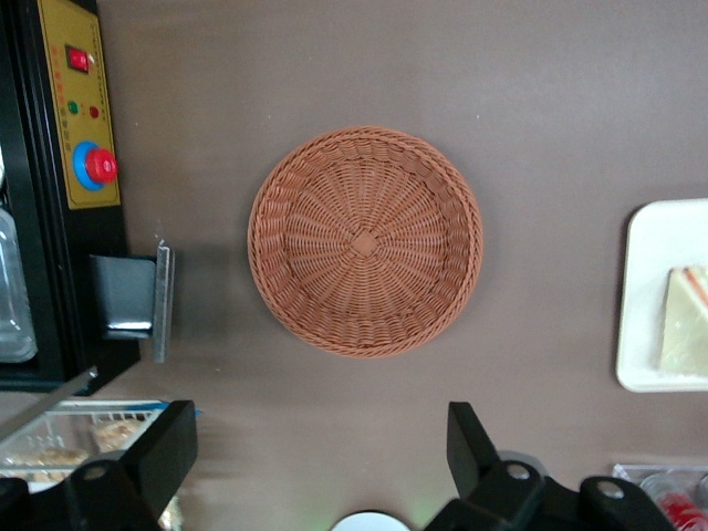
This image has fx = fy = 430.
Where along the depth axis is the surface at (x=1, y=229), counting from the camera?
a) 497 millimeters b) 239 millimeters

a

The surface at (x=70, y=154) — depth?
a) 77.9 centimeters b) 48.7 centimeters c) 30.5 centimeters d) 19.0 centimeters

b

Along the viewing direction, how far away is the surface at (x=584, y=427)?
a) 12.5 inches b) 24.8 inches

b

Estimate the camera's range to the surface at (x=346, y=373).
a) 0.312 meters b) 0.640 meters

b

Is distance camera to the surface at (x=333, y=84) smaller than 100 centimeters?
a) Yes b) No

a

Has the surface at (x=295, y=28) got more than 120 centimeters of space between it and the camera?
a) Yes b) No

b

